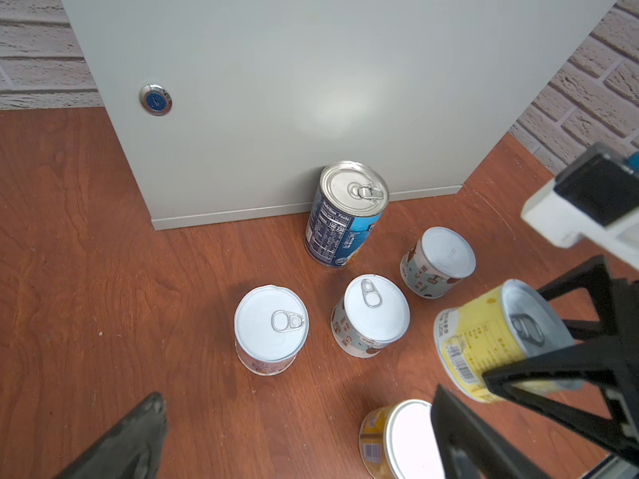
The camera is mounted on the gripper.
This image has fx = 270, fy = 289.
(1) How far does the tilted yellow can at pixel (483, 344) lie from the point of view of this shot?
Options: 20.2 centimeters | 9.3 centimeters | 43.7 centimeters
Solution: 20.2 centimeters
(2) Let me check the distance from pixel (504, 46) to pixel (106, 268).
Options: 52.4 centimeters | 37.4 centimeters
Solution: 52.4 centimeters
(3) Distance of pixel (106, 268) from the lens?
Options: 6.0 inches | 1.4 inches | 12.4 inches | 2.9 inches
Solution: 12.4 inches
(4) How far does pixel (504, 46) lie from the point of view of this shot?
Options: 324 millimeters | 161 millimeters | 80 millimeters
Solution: 324 millimeters
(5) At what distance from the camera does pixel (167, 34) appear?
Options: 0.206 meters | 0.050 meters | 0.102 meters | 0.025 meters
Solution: 0.206 meters
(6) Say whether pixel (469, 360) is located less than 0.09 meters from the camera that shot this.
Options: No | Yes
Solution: No
